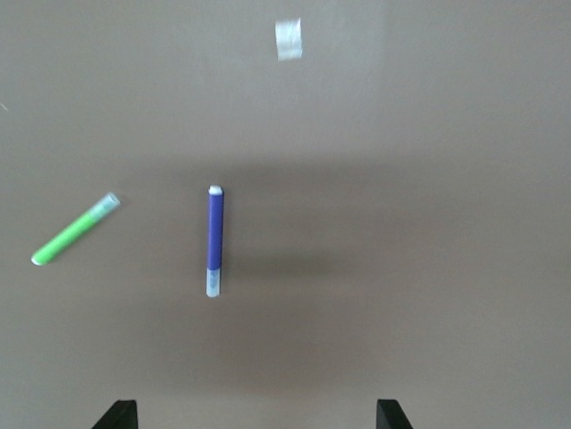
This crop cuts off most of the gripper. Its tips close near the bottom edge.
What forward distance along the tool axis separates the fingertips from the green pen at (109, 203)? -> That'd be 29.9 cm.
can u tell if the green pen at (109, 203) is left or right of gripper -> left
